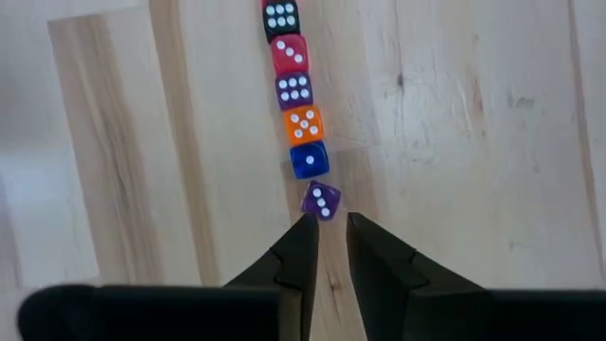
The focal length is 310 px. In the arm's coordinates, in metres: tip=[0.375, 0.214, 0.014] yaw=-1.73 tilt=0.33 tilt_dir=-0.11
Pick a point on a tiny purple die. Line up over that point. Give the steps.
Tiny purple die: at (323, 195)
Going straight down, the gripper lands at: (331, 216)
Gap right in the image ≈ -0.003 m
Gap up in the image ≈ 0.009 m
Image right, in the arm's axes = (cos(yaw), sin(yaw)) = (cos(-1.73), sin(-1.73)) = (-0.159, -0.987)
Image up, in the arm's axes = (-sin(yaw), cos(yaw)) = (0.987, -0.159)
Move = gap right × image right + gap up × image up = -0.003 × (-0.159, -0.987) + 0.009 × (0.987, -0.159) = (0.009, 0.002) m
Goal = tip + move = (0.375, 0.214) + (0.009, 0.002) = (0.384, 0.216) m
Distance to move = √(0.009² + 0.002²) = 0.009 m
Lined up to begin with (within 0.02 m)? 0.009 < 0.02, so yes
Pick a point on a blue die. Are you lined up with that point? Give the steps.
Blue die: at (308, 154)
Going straight down, the gripper lands at: (331, 216)
Gap right in the image ≈ -0.009 m
Gap up in the image ≈ 0.025 m
Image right, in the arm's axes = (cos(yaw), sin(yaw)) = (cos(-1.73), sin(-1.73)) = (-0.159, -0.987)
Image up, in the arm's axes = (-sin(yaw), cos(yaw)) = (0.987, -0.159)
Move = gap right × image right + gap up × image up = -0.009 × (-0.159, -0.987) + 0.025 × (0.987, -0.159) = (0.026, 0.005) m
Goal = tip + move = (0.375, 0.214) + (0.026, 0.005) = (0.401, 0.219) m
Distance to move = √(0.026² + 0.005²) = 0.026 m
Lined up (within 0.02 m)? 0.026 ≥ 0.02, so no
